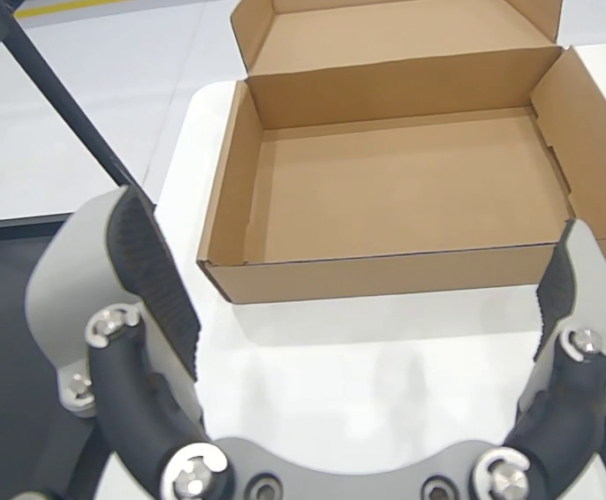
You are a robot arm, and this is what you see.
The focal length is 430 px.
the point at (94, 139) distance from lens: 0.532m
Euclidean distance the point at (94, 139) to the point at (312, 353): 0.405m
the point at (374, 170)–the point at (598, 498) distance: 0.294m
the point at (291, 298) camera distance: 0.335m
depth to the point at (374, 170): 0.401m
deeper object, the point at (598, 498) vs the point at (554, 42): The point at (554, 42)
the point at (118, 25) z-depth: 1.754m
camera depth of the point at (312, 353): 0.321m
